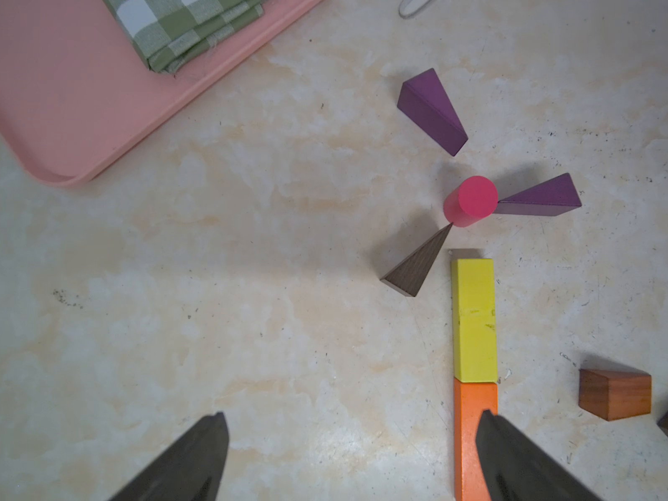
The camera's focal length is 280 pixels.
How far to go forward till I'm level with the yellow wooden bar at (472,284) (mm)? around 124 millimeters
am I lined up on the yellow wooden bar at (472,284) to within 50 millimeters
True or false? false
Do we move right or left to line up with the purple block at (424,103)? right
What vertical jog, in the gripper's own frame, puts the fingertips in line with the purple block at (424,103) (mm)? 95 millimeters up
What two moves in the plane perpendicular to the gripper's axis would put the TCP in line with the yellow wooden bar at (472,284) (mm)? 99 millimeters to the right and 22 millimeters down
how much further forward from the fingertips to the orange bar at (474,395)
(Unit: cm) around 8.6 centimeters
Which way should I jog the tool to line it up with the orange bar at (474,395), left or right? right
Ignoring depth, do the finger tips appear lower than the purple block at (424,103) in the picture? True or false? true
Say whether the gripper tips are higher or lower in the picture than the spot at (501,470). higher
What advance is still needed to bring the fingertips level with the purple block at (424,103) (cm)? around 17.9 centimeters
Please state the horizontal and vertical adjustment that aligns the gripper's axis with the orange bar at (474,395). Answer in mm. 99 millimeters to the right and 90 millimeters down
